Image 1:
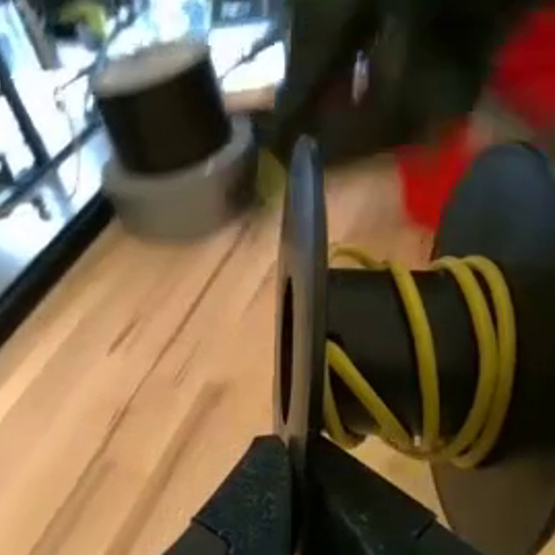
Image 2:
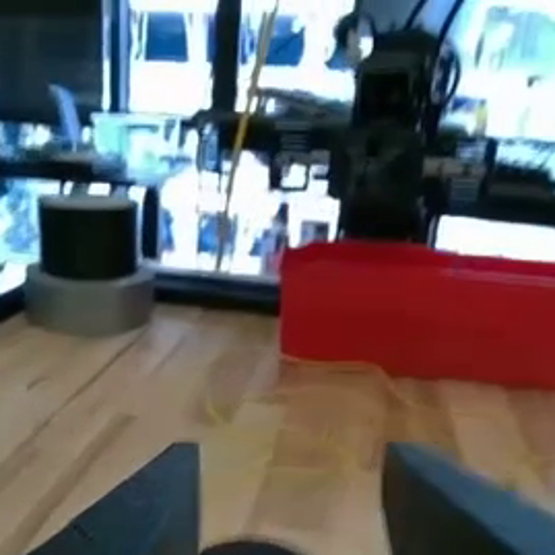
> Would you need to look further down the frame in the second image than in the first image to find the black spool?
yes
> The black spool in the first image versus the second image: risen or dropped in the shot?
risen
